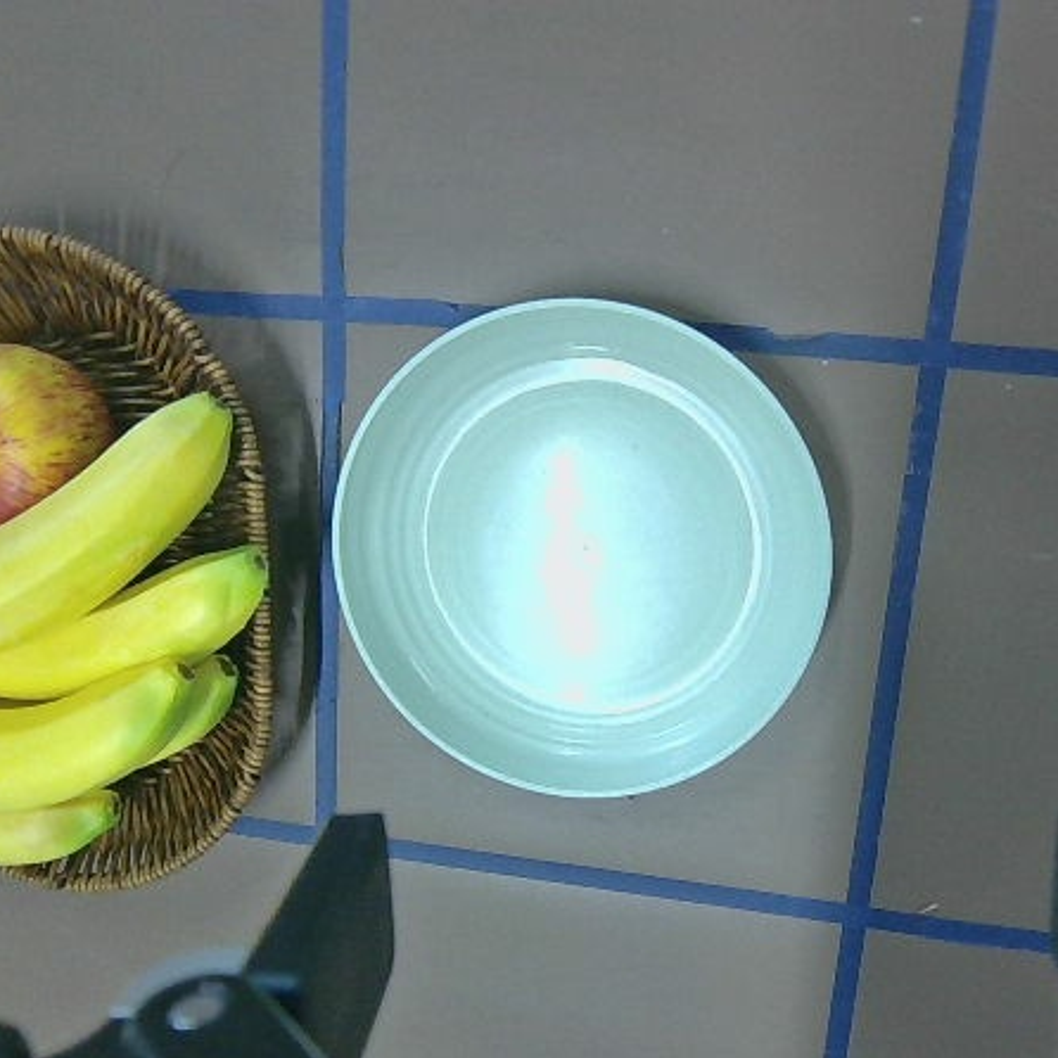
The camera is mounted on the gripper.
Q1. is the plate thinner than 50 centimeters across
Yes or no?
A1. yes

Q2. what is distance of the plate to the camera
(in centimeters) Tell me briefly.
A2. About 44.4 centimeters.

